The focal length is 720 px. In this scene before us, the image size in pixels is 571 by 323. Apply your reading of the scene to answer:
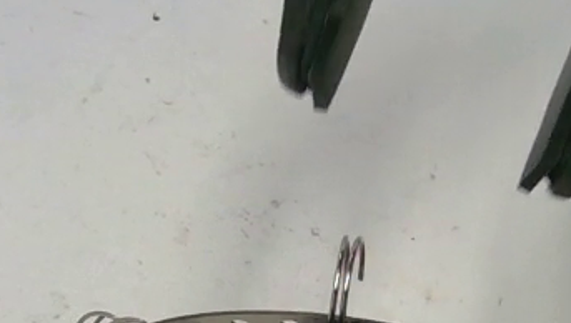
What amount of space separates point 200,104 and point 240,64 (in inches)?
1.93

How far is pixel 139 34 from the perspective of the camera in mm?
583

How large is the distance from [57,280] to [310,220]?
0.154 m

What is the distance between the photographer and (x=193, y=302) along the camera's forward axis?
0.417m

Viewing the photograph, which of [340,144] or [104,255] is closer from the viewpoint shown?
[104,255]

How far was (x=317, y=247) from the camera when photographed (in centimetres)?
43.9

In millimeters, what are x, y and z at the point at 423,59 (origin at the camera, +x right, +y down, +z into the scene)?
(105, -77, 552)

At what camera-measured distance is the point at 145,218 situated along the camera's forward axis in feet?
1.511

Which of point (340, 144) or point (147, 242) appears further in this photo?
point (340, 144)

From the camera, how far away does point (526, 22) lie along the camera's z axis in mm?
579

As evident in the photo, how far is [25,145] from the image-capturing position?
1.668 feet

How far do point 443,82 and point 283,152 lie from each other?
0.442ft

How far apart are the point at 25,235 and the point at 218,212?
11.8 cm

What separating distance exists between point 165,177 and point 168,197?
0.018 meters

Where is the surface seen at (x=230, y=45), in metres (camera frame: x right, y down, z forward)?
(-0.040, -0.086, 0.569)

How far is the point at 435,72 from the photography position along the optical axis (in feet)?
1.777

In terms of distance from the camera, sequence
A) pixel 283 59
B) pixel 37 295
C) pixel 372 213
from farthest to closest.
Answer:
pixel 372 213
pixel 37 295
pixel 283 59

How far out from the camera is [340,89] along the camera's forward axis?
0.533m

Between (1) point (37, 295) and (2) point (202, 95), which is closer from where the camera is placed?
(1) point (37, 295)

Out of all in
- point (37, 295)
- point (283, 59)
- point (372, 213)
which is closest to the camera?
point (283, 59)

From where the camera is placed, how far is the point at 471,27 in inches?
22.68

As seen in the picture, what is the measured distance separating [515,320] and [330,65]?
32.8cm

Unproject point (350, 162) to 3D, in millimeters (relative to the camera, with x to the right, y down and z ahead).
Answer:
(44, 1, 485)
